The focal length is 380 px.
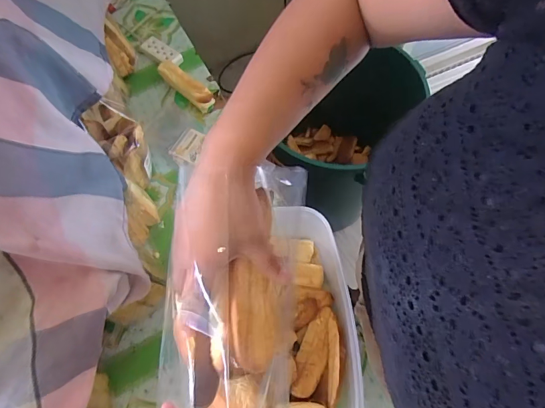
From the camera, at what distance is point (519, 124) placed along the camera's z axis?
178mm

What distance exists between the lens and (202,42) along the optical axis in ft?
5.409

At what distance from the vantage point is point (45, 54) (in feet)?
1.641

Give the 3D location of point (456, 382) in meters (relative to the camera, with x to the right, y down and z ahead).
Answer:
(0.095, 0.092, 0.194)

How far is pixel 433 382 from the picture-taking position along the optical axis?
206mm

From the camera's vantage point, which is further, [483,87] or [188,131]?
[188,131]

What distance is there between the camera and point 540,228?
0.168 meters

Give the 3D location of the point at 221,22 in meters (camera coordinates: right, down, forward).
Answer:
(-0.214, -0.769, 1.590)

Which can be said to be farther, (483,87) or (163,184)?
(163,184)

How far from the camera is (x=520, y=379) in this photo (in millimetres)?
170

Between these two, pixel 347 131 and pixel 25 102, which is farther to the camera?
pixel 347 131

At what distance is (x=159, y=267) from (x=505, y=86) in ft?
2.085

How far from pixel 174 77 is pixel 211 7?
88.6cm

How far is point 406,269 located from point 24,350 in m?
0.429

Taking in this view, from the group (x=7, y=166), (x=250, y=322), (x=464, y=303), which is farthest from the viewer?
(x=7, y=166)

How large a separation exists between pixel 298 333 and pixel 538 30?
0.542 meters

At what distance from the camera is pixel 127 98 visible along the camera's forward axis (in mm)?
850

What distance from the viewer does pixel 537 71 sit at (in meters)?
0.171

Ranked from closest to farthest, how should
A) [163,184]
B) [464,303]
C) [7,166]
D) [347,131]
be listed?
1. [464,303]
2. [7,166]
3. [163,184]
4. [347,131]

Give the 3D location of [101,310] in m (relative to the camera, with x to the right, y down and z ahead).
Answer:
(-0.210, 0.130, 0.460)

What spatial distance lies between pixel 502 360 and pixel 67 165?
1.720ft

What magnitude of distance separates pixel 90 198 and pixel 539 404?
19.47 inches

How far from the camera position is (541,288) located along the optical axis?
6.55 inches
